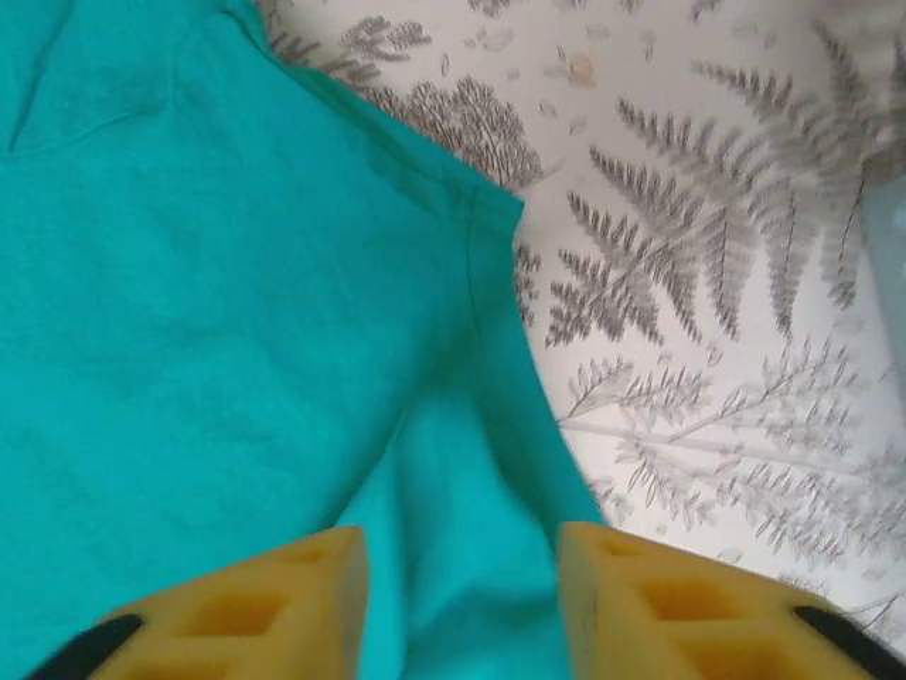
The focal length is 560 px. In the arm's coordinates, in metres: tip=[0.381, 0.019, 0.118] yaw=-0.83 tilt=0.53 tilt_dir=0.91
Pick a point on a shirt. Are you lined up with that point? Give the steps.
Shirt: pixel (214, 284)
Spot straight below the gripper: (488, 468)
Gap right in the picture ≈ -0.099 m
Gap up in the picture ≈ 0.066 m
Picture right, in the arm's axes = (cos(yaw), sin(yaw)) = (cos(-0.83), sin(-0.83)) = (0.675, -0.738)
Picture up, in the arm's axes = (-sin(yaw), cos(yaw)) = (0.738, 0.675)
Move = gap right · picture right + gap up · picture up = -0.099 · (0.675, -0.738) + 0.066 · (0.738, 0.675) = (-0.018, 0.118) m
Goal = tip + move = (0.381, 0.019) + (-0.018, 0.118) = (0.363, 0.137) m
Distance to move = √((-0.018)² + 0.118²) = 0.119 m
Lined up (within 0.02 m)? 0.119 ≥ 0.02, so no
